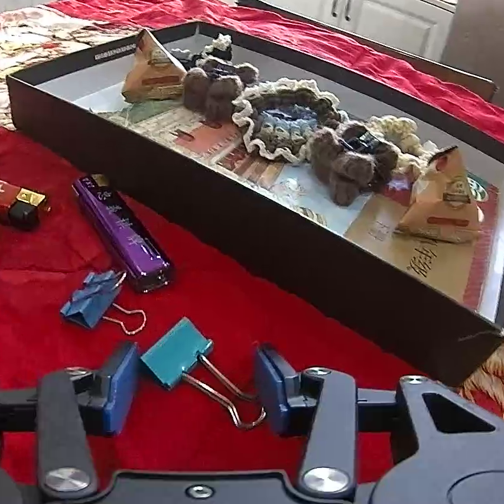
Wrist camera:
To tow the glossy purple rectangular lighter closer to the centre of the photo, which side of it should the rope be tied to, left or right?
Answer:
right
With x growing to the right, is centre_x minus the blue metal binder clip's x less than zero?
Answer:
no
